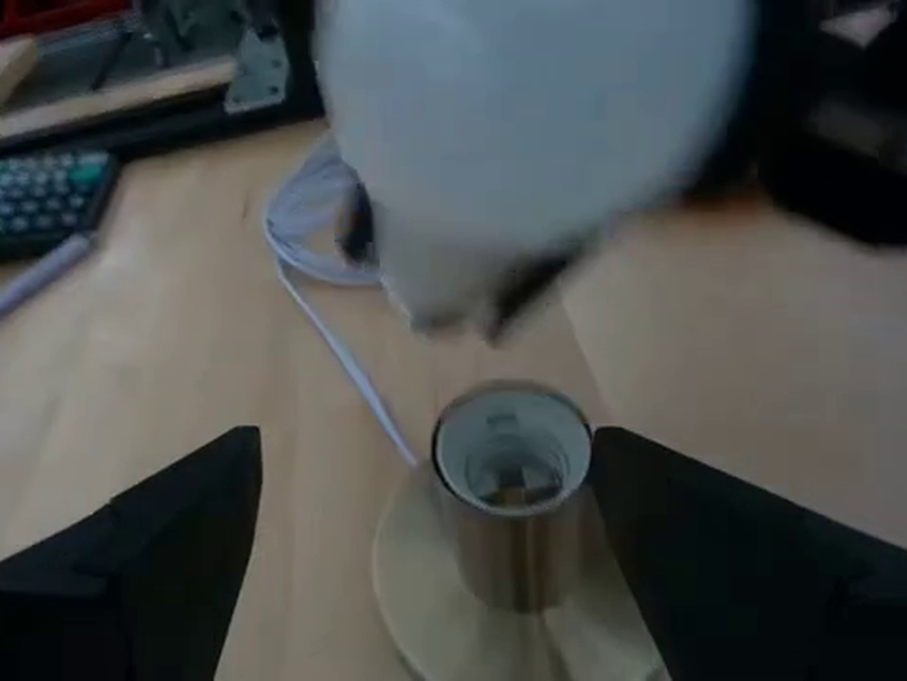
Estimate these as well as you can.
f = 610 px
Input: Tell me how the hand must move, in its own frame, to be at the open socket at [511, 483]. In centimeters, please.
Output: 2.4 centimetres to the right, 2.7 centimetres down and 3.3 centimetres forward
